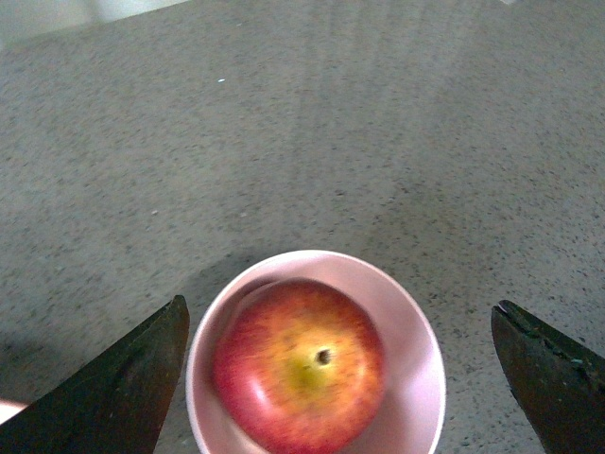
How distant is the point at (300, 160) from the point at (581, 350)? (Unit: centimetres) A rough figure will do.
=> 23
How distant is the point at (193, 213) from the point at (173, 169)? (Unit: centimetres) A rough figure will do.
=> 4
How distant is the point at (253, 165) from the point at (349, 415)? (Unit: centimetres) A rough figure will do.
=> 19
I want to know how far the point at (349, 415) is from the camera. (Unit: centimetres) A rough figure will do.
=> 14
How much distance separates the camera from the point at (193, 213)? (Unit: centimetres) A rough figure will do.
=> 25
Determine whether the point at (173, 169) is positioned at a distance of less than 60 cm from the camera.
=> Yes.
